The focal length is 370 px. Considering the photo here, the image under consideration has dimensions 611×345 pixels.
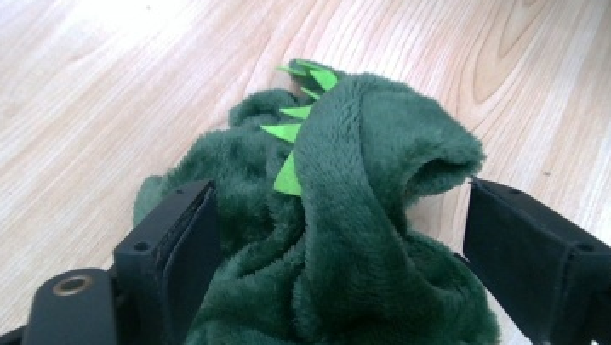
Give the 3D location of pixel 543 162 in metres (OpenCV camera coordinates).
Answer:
(0.132, -0.006, 0.205)

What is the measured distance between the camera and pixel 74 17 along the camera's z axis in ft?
0.78

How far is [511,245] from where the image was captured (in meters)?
0.08

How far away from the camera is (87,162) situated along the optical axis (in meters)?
0.20

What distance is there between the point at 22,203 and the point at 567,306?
0.23 metres

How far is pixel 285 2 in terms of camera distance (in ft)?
0.80

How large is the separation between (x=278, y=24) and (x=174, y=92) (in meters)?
0.08

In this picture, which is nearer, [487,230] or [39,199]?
[487,230]

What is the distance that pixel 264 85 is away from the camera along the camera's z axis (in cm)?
22.1

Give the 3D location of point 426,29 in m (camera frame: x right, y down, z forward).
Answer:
(0.077, -0.091, 0.238)

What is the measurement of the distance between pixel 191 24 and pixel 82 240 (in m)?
0.14

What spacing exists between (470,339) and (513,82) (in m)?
0.17

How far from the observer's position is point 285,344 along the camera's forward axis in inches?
4.35

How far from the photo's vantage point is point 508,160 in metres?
0.20

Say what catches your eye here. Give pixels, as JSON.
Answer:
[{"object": "plush", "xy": [342, 259]}]

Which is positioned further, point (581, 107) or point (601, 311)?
point (581, 107)

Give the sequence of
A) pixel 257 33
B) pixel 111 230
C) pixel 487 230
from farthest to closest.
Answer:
pixel 257 33, pixel 111 230, pixel 487 230

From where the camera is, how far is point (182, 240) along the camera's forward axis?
0.243ft
